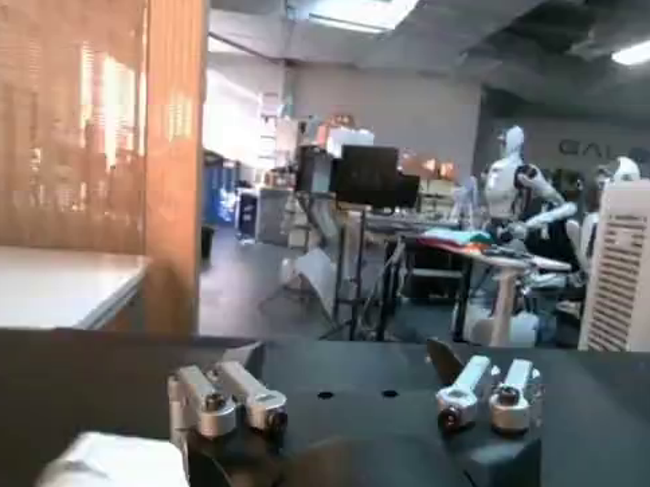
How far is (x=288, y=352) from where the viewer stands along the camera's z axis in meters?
0.644

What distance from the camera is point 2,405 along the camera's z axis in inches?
17.70

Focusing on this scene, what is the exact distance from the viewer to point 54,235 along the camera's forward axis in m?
1.318

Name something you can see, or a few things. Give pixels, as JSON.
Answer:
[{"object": "T-shirt", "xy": [114, 463]}]

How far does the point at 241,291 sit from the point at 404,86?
4.295 meters

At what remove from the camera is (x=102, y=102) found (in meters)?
1.302

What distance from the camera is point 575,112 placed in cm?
636.1

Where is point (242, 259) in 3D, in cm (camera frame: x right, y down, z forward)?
(-101.4, 19.8, 545.9)

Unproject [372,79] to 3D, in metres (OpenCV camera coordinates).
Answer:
(0.714, -2.456, 6.641)

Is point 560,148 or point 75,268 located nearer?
point 75,268

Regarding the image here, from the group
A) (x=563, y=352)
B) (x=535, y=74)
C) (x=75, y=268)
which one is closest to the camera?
(x=563, y=352)

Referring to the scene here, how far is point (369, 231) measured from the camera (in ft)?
8.768

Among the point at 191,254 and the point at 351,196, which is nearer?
the point at 191,254

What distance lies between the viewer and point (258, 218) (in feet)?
21.819

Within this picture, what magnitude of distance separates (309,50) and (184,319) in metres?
5.662

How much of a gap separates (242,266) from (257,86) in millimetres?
2904

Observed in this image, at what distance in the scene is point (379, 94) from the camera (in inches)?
263.17

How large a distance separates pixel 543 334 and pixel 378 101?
179.31 inches
